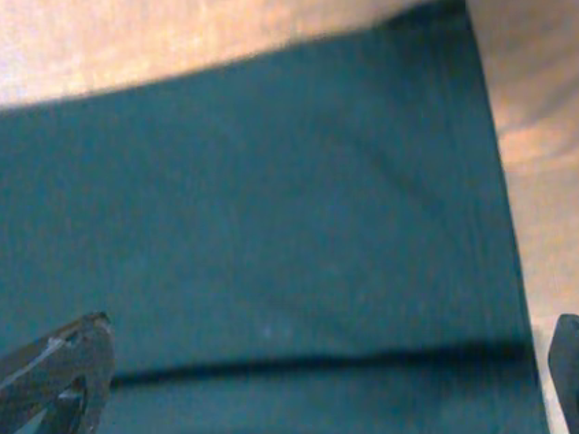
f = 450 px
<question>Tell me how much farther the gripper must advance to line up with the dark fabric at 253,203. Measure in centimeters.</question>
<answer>16.0 cm</answer>
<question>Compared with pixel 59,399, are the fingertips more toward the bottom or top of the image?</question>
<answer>top</answer>
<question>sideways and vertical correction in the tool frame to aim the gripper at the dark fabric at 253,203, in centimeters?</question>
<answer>left: 4.5 cm / down: 4.5 cm</answer>
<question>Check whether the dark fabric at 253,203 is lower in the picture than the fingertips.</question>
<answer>no</answer>
